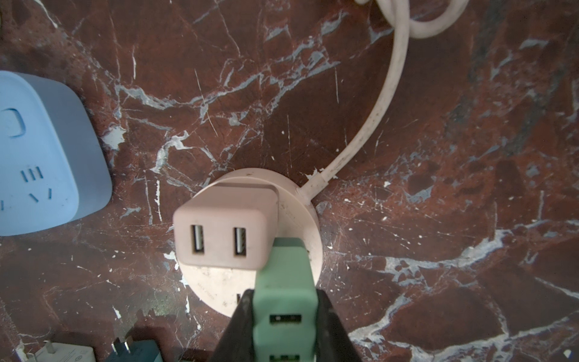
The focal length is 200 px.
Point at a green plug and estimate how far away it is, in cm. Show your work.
Pixel: (286, 296)
Edge pixels: (252, 299), (317, 299)
Size in the image = 317 - 252 = 65 px
True size ≈ 2.5 cm
Distance = focal length · true size / size in the image = 200 · 2.5 / 65 = 7.7 cm
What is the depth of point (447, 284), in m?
0.159
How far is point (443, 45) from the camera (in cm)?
12.6
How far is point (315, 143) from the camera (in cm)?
14.5
